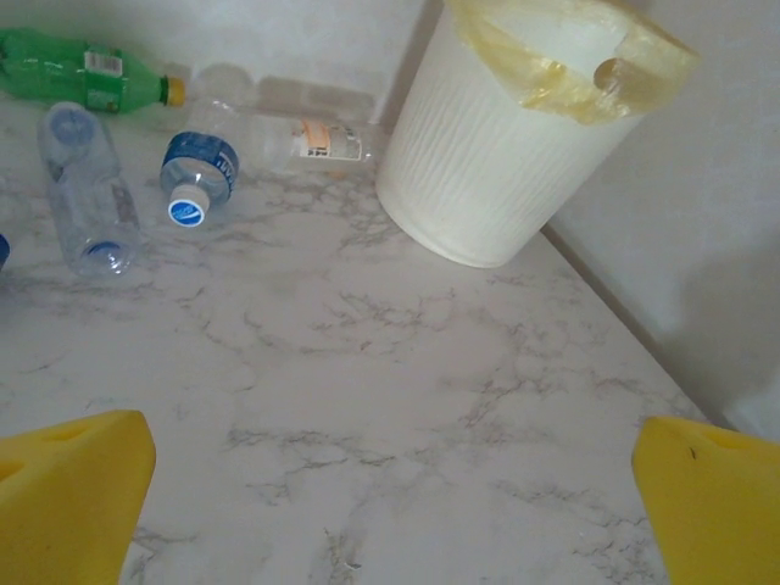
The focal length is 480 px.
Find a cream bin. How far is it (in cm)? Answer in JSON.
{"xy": [475, 171], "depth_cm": 49.8}
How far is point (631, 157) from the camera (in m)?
0.694
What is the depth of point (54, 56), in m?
0.443
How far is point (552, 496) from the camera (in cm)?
40.7
